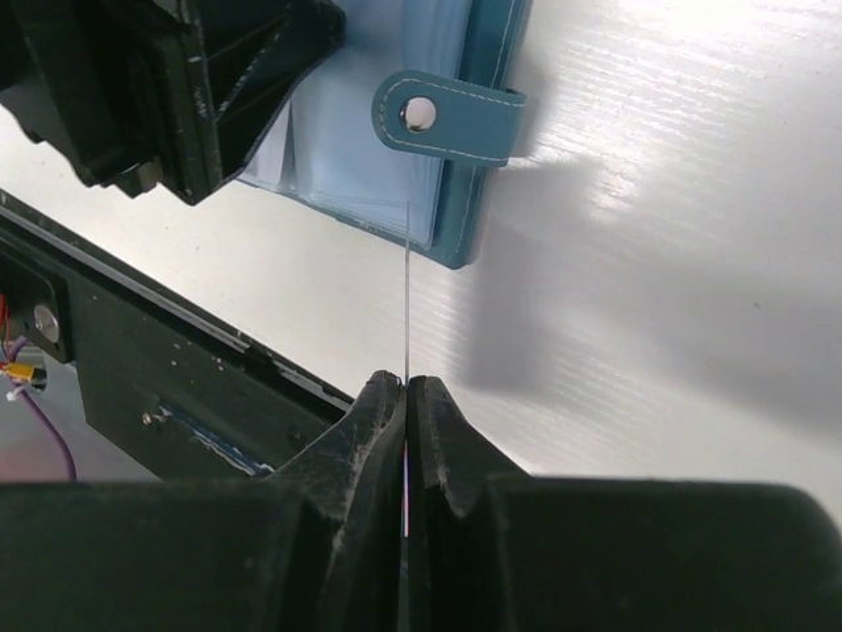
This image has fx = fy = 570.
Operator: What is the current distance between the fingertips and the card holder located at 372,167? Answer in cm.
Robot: Distance is 8.5 centimeters.
